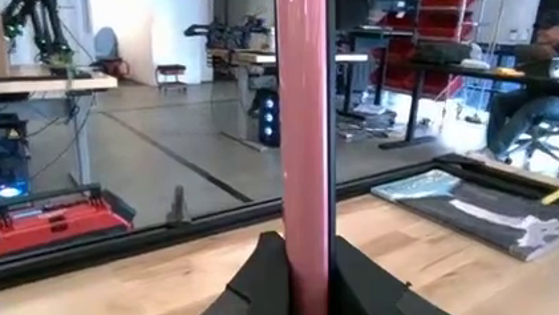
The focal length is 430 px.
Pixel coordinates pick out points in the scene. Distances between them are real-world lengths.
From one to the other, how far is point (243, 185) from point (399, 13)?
2861mm

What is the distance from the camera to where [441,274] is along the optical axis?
0.42 meters

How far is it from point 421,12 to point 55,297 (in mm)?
4909

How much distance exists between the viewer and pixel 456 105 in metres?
4.58

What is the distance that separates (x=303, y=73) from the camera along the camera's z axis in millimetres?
76

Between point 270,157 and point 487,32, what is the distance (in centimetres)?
275.3

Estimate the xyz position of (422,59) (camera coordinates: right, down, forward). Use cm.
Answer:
(121.6, -83.1, 374.1)

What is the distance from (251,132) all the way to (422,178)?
137.32 inches

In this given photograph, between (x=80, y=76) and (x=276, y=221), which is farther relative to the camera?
(x=80, y=76)

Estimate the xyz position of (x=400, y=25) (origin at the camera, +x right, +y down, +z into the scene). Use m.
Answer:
(1.297, -1.410, 4.752)

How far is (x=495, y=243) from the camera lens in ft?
1.57

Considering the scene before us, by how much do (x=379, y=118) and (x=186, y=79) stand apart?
2.69 m

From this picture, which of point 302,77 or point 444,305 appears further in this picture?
point 444,305

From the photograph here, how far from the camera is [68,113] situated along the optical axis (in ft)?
8.06

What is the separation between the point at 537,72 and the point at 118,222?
9.755ft

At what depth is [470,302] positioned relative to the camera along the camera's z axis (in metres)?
0.38

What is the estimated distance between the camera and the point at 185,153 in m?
3.71

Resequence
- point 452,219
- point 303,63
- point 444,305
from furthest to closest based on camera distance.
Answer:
1. point 452,219
2. point 444,305
3. point 303,63

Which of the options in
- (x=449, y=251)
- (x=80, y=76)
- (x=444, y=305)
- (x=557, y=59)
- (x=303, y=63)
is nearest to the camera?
(x=303, y=63)

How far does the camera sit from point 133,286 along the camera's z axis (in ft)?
1.21

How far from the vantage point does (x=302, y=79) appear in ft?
0.25

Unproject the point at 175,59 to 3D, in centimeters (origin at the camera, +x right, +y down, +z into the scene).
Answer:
(-140.1, -131.8, 583.8)

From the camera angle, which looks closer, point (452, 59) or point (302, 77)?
point (302, 77)
